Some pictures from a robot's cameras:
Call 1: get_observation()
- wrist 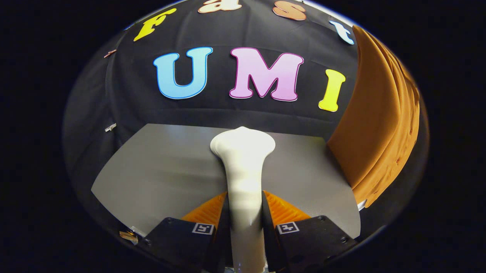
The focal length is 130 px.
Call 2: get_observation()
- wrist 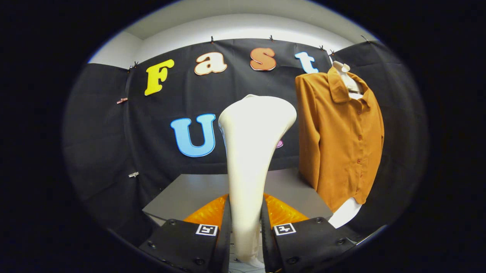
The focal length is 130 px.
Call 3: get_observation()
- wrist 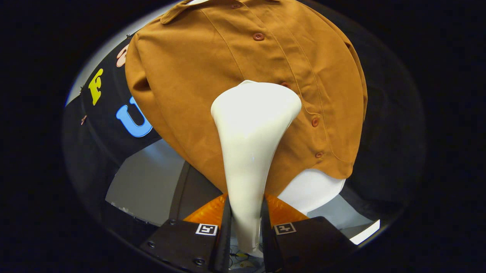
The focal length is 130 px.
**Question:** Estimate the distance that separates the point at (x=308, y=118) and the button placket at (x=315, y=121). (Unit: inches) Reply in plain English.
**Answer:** Roughly 0.6 in in a straight line.

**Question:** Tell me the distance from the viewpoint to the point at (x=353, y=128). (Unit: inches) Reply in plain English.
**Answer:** The depth is 6.8 in.

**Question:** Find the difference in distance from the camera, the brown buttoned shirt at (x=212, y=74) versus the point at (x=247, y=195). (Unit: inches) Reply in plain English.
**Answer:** About 1.7 in further away.

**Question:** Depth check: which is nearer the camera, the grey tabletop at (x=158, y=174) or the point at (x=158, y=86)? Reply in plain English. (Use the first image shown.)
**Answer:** Pretty sure it's the grey tabletop at (x=158, y=174).

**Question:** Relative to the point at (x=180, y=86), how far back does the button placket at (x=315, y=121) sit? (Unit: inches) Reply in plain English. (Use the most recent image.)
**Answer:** by 1.3 in

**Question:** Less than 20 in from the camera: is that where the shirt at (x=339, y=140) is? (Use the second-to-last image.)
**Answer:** Yes.

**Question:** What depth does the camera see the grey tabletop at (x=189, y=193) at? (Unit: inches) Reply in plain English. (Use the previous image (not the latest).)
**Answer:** About 13.7 in from the camera.

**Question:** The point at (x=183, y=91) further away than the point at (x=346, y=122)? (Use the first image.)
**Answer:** Yes.

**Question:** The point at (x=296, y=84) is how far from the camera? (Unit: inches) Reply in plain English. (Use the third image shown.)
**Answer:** Estimated at 5.9 in.

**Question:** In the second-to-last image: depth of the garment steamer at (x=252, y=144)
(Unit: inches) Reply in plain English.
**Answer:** Roughly 4.9 in from the viewpoint.

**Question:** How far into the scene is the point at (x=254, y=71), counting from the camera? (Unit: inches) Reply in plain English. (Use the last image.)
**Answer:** 5.6 in from the camera.

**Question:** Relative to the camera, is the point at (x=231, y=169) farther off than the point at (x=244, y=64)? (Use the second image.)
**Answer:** No.

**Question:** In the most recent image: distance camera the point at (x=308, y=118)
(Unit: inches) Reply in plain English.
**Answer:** That's 6.9 in.

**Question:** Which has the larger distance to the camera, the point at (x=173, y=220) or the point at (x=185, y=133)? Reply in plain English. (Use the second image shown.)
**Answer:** That would be the point at (x=185, y=133).

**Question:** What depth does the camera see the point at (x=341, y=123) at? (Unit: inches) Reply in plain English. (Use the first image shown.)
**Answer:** Looks like 7.7 in.

